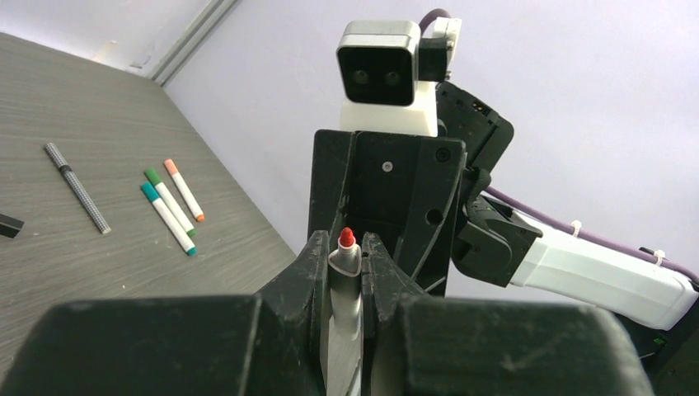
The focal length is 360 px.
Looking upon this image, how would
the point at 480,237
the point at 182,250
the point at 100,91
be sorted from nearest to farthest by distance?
the point at 480,237 → the point at 182,250 → the point at 100,91

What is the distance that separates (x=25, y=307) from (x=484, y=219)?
1.234ft

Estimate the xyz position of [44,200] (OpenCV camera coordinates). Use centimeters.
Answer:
(-31.4, 0.1, 36.2)

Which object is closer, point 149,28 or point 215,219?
point 215,219

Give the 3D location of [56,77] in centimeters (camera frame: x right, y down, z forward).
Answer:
(-42.4, -17.8, 51.0)

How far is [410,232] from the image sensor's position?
176 mm

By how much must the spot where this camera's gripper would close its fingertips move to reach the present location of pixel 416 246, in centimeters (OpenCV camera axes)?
(3.5, 0.5, 2.5)

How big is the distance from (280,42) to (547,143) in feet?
1.803

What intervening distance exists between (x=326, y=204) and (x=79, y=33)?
0.660 m

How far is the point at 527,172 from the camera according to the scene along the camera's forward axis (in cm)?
64.3

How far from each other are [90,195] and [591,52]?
0.789 meters

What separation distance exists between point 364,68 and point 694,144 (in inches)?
27.13

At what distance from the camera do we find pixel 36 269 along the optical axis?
0.312 meters

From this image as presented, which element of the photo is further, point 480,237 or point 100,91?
point 100,91

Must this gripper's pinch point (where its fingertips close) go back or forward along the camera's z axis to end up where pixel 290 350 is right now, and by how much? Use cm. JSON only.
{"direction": "back", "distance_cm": 9.9}

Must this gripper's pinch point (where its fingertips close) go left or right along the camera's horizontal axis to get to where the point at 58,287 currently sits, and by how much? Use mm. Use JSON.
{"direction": "left", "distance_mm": 258}

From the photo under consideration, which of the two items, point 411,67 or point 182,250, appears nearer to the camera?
point 411,67

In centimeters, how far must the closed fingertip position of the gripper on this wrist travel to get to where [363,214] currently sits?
5.1

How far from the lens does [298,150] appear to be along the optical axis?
729 mm

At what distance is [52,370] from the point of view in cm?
3.0

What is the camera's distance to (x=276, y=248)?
679 mm

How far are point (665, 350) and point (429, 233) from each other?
0.325 metres

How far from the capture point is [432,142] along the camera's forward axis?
182mm

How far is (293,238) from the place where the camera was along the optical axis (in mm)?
741

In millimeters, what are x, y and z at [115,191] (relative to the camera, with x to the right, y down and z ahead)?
(-297, -11, 449)

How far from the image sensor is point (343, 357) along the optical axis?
60.2 cm

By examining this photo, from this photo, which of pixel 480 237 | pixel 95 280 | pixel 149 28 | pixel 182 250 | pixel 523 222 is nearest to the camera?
pixel 480 237
